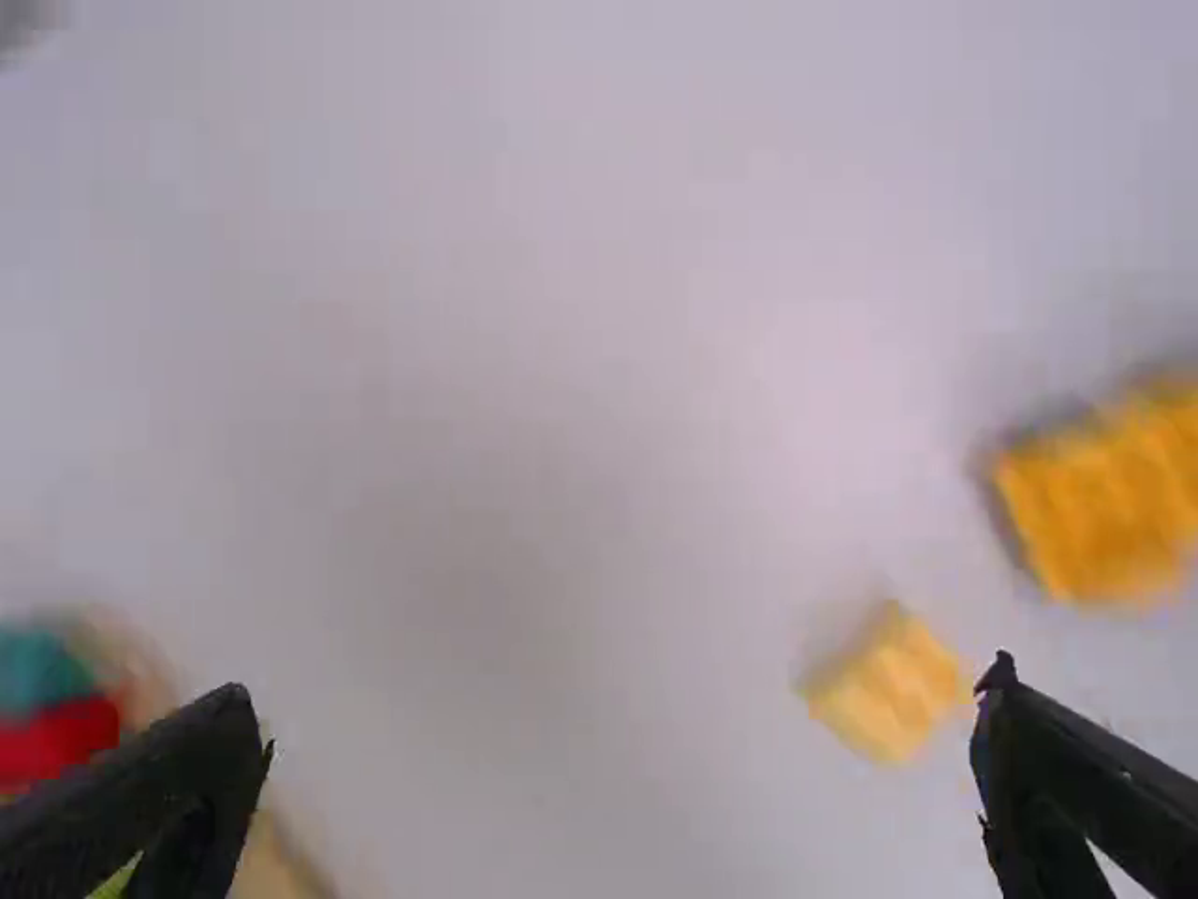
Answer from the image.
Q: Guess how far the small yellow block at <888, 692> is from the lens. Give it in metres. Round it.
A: The depth is 0.26 metres.
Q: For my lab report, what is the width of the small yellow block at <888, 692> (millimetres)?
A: About 49 millimetres, judging by the image.
